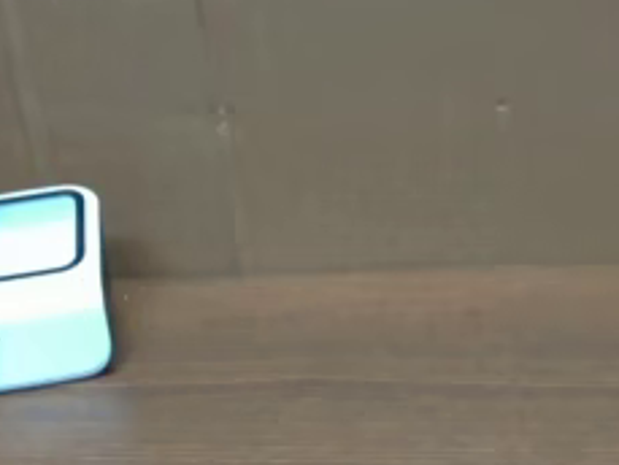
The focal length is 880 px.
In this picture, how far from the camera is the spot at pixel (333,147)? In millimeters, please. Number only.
616
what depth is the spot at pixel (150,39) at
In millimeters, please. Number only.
610
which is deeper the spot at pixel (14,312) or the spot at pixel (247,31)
spot at pixel (247,31)
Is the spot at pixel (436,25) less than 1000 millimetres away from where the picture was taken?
Yes.
